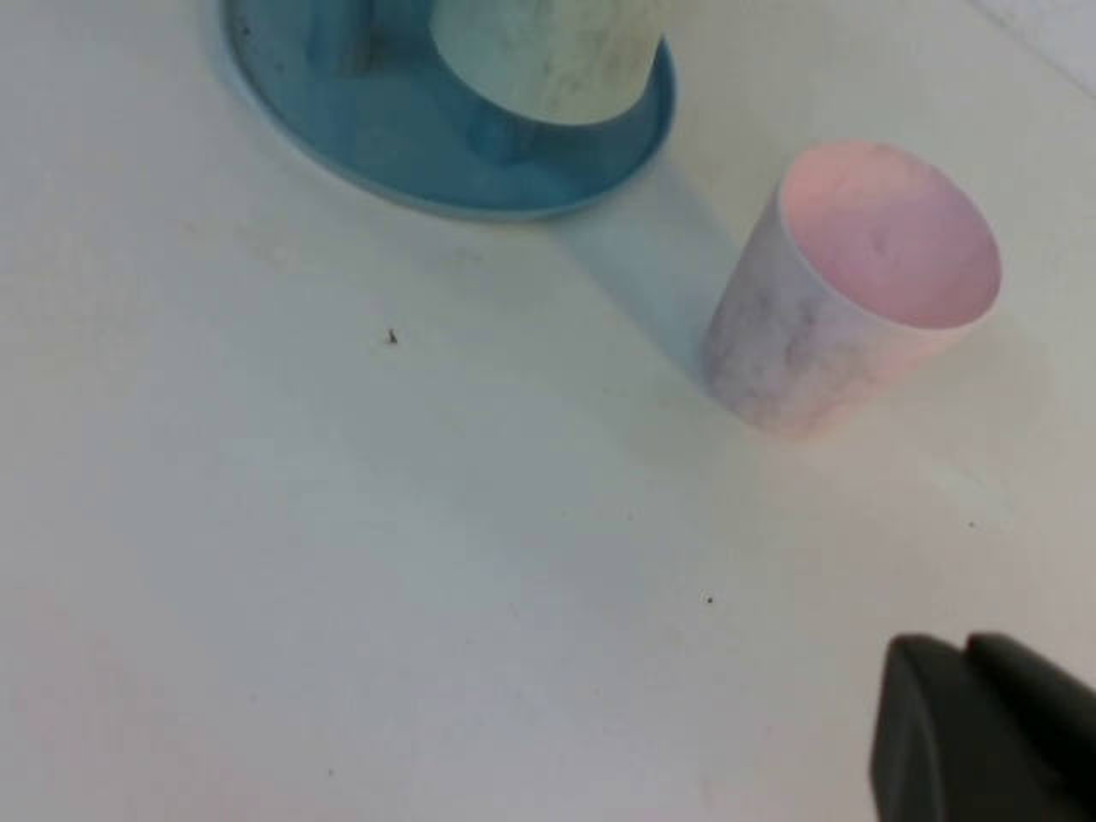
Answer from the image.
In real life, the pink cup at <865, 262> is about 10.3 cm long.
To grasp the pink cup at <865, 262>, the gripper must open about 6.9 cm.
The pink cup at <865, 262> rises 8.5 cm from the tabletop.
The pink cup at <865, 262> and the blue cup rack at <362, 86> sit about 20.6 cm from each other.
